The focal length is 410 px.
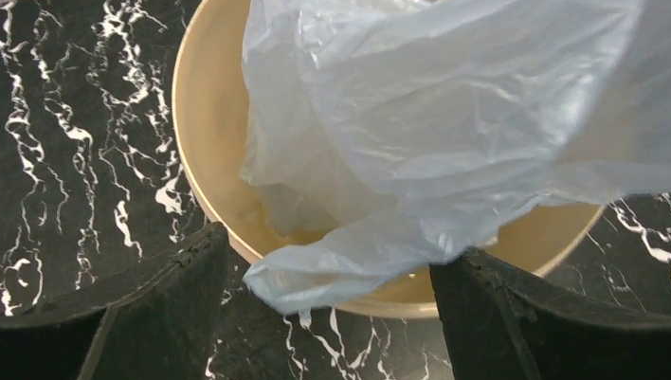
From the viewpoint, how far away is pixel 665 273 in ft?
1.376

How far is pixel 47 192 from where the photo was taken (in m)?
0.443

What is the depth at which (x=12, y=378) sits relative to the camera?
5.4cm

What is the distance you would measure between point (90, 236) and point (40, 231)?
55 mm

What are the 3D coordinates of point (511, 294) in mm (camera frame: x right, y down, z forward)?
(36, 21, 84)

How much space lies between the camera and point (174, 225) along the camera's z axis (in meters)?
0.433

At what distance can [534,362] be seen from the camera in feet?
0.238

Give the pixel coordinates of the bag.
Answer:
(431, 104)

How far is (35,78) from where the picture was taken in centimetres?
49.2

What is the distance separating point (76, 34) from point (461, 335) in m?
0.594

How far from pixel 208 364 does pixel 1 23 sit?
1.676ft

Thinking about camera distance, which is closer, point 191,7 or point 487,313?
point 487,313

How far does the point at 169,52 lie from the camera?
1.658 ft

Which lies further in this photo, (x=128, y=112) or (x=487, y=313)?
(x=128, y=112)

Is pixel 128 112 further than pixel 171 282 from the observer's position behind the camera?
Yes

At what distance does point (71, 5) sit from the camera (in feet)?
1.738

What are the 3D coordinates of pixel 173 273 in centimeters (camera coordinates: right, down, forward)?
(-3.9, 2.0, 9.8)

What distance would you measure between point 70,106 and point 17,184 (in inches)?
4.14
